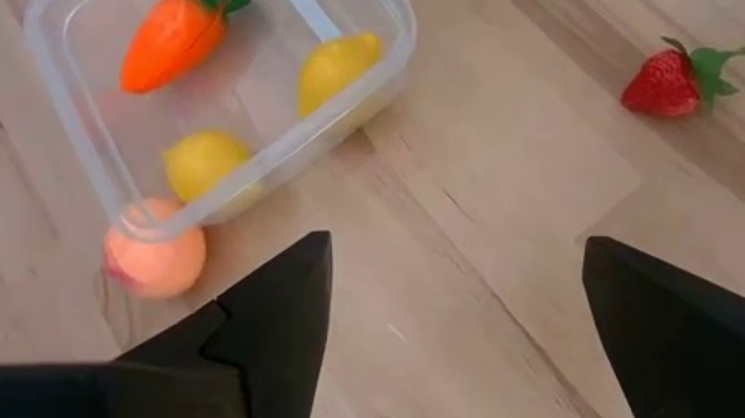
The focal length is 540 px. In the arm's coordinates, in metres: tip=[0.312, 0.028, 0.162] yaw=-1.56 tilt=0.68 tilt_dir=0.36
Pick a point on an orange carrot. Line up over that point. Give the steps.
Orange carrot: pixel (170, 35)
Where the gripper would land: (516, 291)
Offset right in the image ≈ -0.178 m
Offset up in the image ≈ 0.140 m
Image right, in the arm's axes = (cos(yaw), sin(yaw)) = (cos(-1.56), sin(-1.56)) = (0.011, -1.000)
Image up, in the arm's axes = (-sin(yaw), cos(yaw)) = (1.000, 0.011)
Move = offset right × image right + offset up × image up = -0.178 × (0.011, -1.000) + 0.140 × (1.000, 0.011) = (0.138, 0.180) m
Target = tip + move = (0.312, 0.028) + (0.138, 0.180) = (0.450, 0.208) m
Distance to move = √(0.138² + 0.180²) = 0.227 m
Lined up before the move (within 0.02 m)? 0.227 ≥ 0.02, so no
